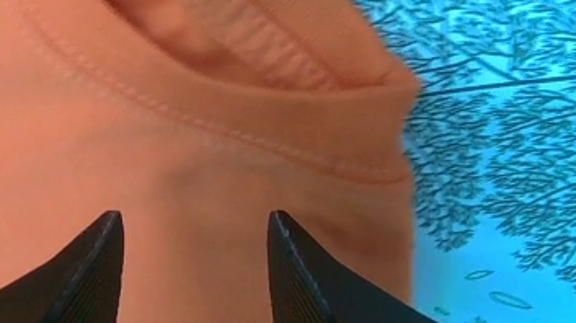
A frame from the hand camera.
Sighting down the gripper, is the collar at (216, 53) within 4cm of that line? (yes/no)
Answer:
Yes
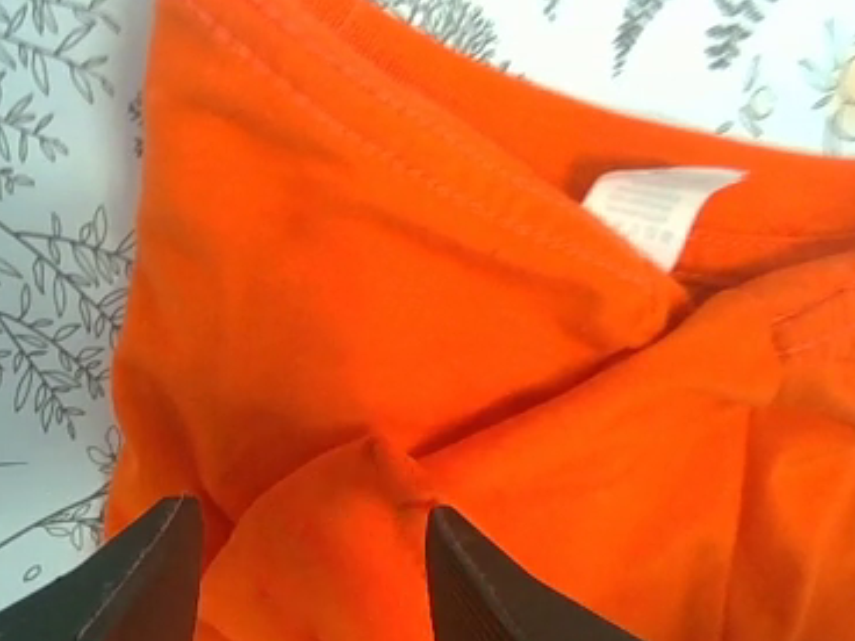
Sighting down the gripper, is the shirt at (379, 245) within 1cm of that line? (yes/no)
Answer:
No
